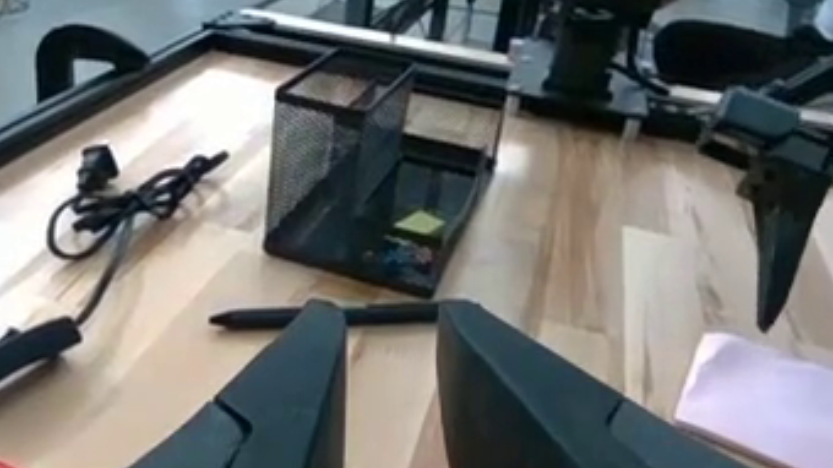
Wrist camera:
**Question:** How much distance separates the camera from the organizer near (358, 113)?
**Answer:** about 43.0 cm

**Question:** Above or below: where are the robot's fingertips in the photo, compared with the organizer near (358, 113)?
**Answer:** below

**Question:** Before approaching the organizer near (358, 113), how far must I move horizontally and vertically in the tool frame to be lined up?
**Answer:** 0.4 cm to the right and 4.5 cm down

